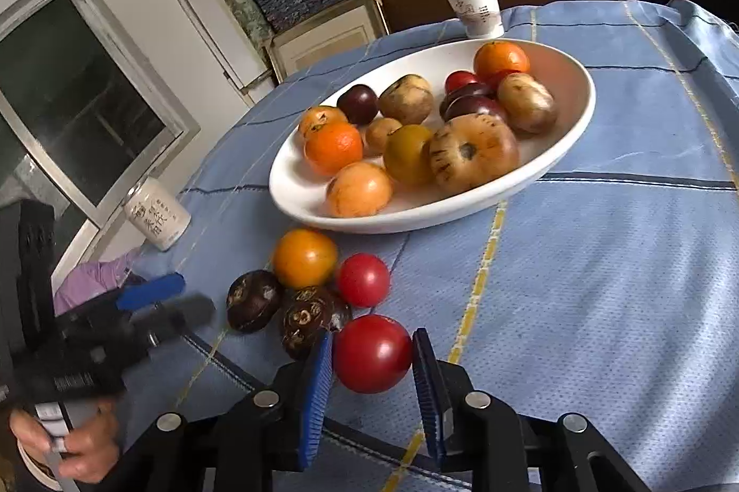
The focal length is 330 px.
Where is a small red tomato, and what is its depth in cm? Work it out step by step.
Pixel: (363, 280)
Edge pixels: (344, 261), (383, 300)
Size in the image = √((383 − 344)² + (300 − 261)²) = 55 px
Actual size ≈ 2.8 cm
Distance = focal length × actual size ÷ size in the image = 330 × 2.8 ÷ 55 = 16.8 cm
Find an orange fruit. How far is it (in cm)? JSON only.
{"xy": [305, 257], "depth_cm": 17.8}
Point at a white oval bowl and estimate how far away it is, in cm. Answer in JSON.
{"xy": [574, 127], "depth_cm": 13.4}
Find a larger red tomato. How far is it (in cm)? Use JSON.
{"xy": [371, 361], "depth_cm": 11.4}
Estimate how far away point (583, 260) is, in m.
0.133
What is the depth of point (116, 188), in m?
1.045
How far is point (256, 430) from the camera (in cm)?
6.6
